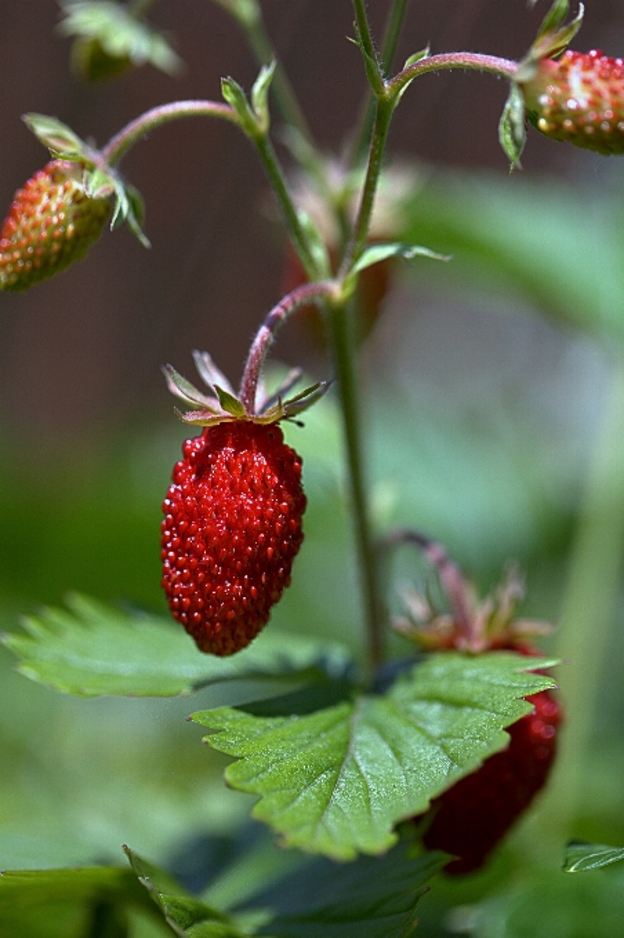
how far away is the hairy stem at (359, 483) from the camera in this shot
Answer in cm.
14.2cm from the camera.

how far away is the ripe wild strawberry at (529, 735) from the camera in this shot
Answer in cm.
13.7cm from the camera.

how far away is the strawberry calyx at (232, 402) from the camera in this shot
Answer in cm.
12.5cm from the camera.

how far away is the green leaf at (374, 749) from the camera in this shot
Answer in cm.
12.4cm from the camera.

